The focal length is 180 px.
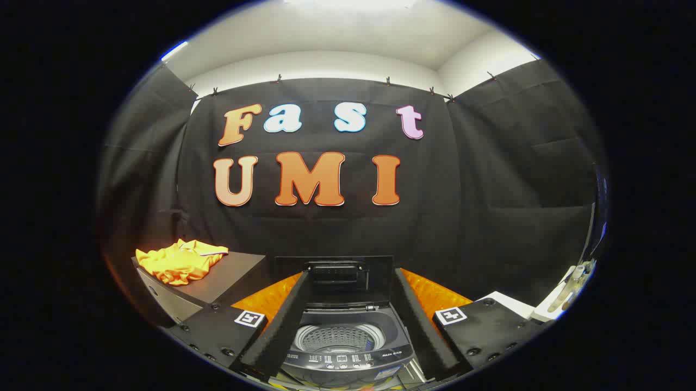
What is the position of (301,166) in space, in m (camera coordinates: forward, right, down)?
(0.899, -0.276, -0.195)

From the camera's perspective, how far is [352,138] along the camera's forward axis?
0.945m

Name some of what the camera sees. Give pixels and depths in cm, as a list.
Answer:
- dark stand (228, 274): 32.4 cm

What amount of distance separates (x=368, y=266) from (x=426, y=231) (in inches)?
23.81

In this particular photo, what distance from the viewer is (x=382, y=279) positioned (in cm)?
54.0

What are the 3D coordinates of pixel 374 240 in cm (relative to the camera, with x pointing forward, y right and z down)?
(95.4, 12.3, 27.2)

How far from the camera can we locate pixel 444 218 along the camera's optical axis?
3.294 ft

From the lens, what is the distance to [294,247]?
0.900 m

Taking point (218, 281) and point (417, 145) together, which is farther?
point (417, 145)

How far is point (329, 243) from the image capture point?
0.924 meters

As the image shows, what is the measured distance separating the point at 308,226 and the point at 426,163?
2.686ft

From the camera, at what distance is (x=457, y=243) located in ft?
3.331

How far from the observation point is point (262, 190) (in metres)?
0.875

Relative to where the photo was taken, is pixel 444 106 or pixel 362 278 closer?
pixel 362 278

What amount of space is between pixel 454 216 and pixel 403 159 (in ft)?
1.818

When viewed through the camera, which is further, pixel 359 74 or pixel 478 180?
pixel 359 74

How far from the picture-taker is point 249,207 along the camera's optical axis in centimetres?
86.6

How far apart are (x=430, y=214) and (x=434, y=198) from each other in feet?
0.389
